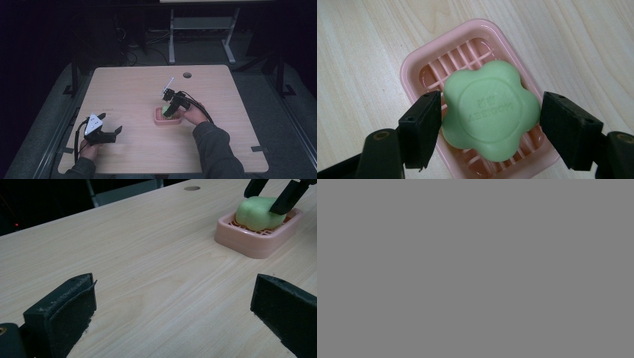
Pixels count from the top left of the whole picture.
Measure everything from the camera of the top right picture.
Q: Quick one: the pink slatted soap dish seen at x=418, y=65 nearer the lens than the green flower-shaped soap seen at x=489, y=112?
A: no
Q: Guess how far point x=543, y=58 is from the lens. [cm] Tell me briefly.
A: From the viewpoint of this photo, point x=543, y=58 is 14.9 centimeters away.
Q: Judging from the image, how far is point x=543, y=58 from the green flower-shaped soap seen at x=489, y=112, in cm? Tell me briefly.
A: The estimated distance from the green flower-shaped soap seen at x=489, y=112 to point x=543, y=58 is 8.8 centimeters.
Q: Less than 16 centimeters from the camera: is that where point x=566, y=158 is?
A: yes
